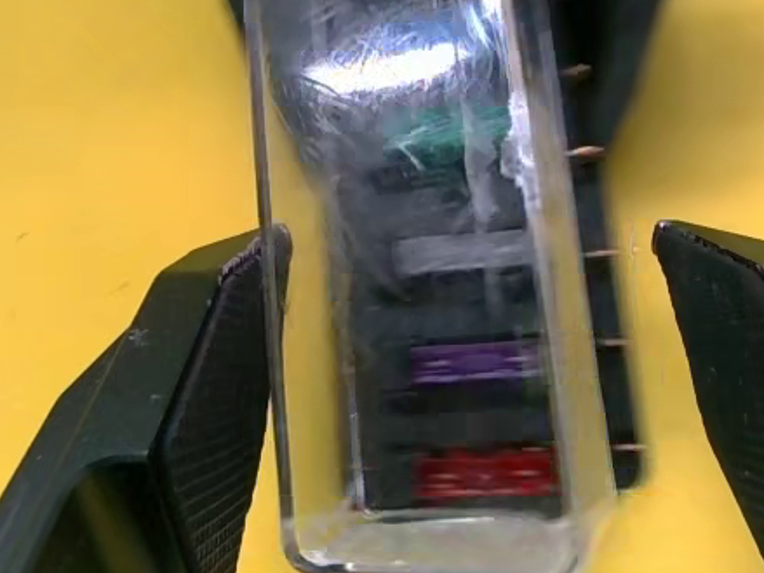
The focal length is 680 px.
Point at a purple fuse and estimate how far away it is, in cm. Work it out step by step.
Location: (498, 359)
Edge pixels: (410, 366), (537, 359)
Size in the image = sqrt((537 - 410)^2 + (366 - 359)^2) = 127 px
True size ≈ 1.6 cm
Distance from the camera = focal length * true size / size in the image = 680 * 1.6 / 127 = 8.6 cm
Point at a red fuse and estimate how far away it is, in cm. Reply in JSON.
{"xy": [512, 472], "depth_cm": 8.5}
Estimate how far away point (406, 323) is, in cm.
8.9
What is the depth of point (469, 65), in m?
0.095
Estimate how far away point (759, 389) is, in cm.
7.4
